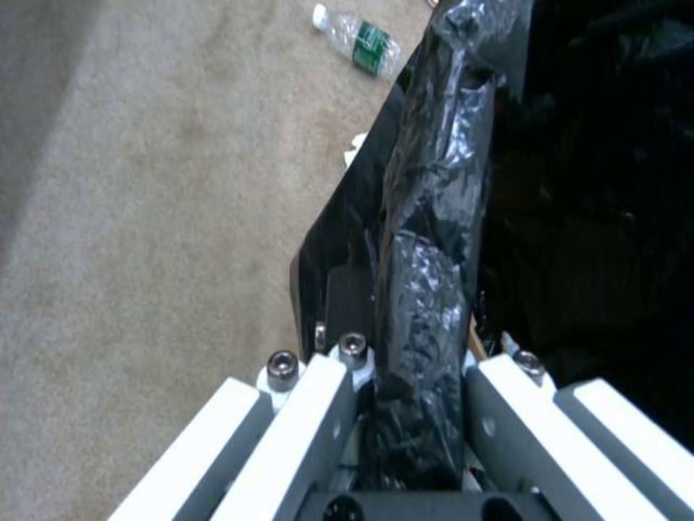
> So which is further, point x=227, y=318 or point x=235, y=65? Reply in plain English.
Point x=235, y=65.
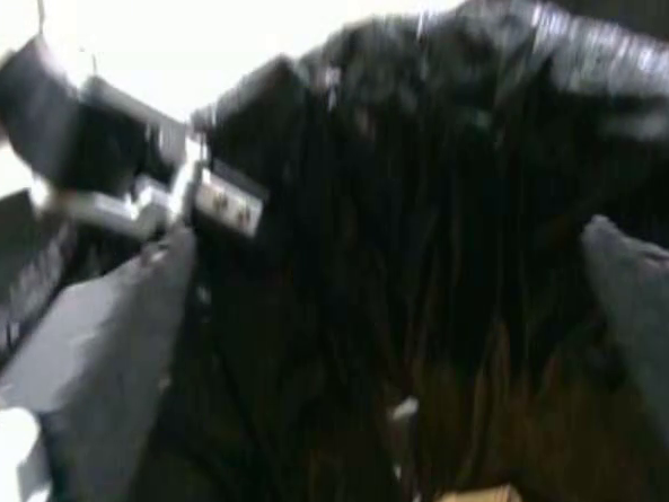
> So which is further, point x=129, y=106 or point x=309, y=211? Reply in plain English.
Point x=309, y=211.
